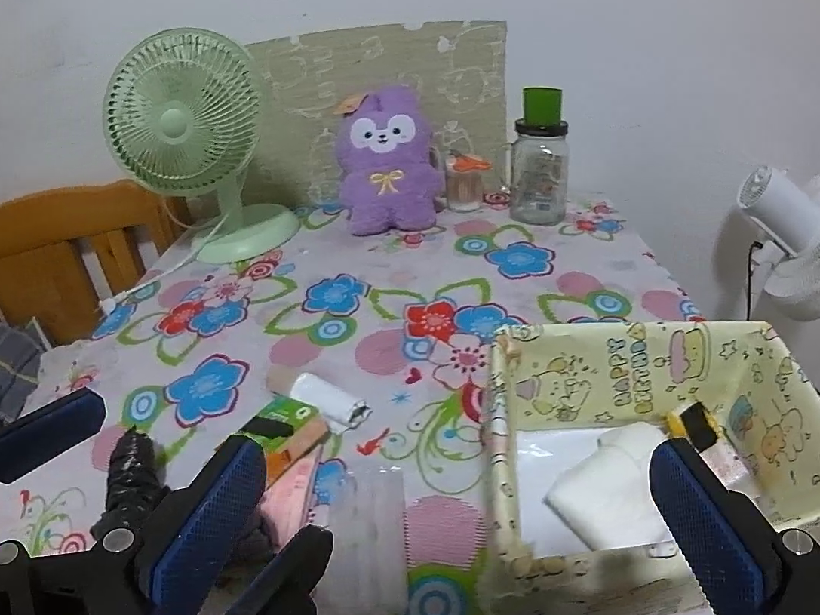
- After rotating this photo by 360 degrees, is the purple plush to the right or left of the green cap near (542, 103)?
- left
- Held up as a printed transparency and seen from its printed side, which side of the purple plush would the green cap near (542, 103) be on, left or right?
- right
